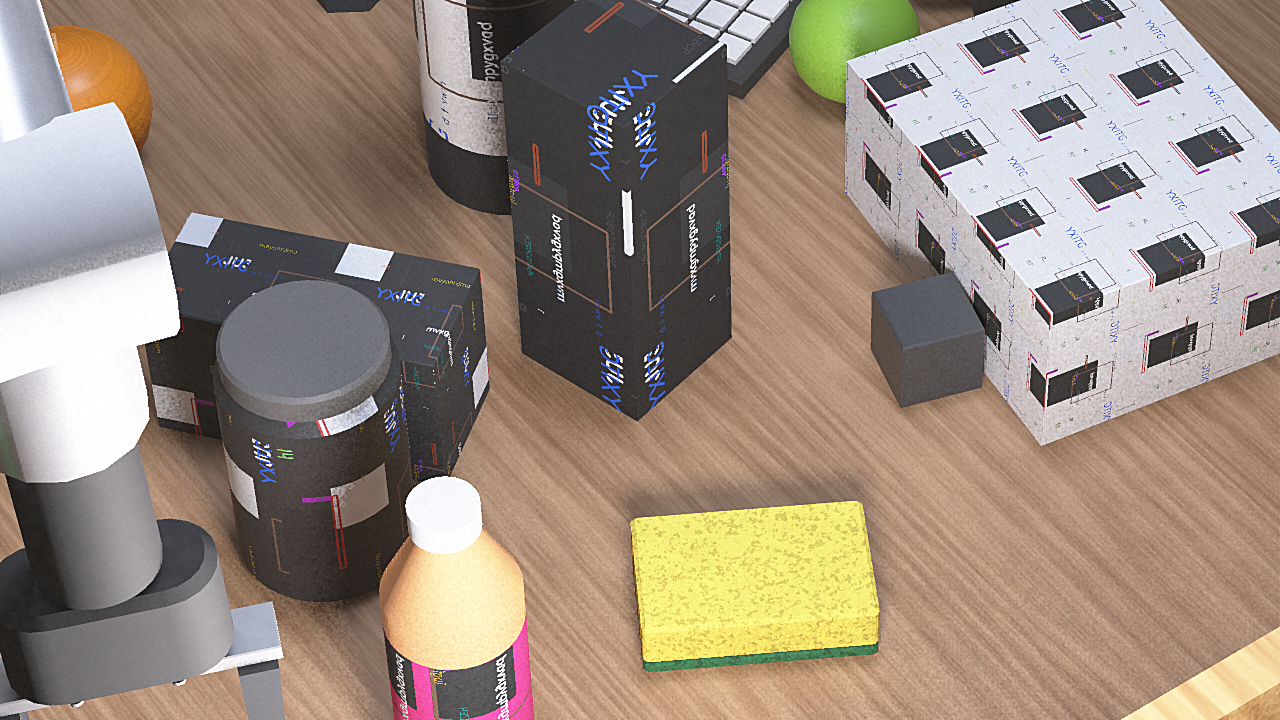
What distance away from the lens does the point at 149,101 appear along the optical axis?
1.869 metres

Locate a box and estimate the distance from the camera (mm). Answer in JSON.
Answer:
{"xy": [620, 198], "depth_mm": 1666}

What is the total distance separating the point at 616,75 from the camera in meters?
1.656

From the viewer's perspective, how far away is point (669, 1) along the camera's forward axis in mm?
1951

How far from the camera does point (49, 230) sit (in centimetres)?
108.5

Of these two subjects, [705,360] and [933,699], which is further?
[705,360]

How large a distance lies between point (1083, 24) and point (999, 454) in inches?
8.85

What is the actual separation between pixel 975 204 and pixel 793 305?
4.85 inches

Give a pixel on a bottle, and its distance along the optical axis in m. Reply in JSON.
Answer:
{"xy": [454, 614], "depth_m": 1.520}

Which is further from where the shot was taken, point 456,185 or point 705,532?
point 456,185

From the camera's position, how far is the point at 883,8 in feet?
6.165

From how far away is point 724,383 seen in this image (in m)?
1.783

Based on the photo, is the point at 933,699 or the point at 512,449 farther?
the point at 512,449

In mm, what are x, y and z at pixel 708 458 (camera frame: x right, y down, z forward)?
(32, 46, 1750)

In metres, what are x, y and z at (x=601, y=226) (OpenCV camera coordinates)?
(-0.017, -0.060, 1.690)

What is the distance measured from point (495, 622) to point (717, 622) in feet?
0.484

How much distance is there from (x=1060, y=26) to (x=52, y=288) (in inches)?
32.86

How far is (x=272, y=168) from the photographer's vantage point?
1896 mm

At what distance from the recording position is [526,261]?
1749 mm
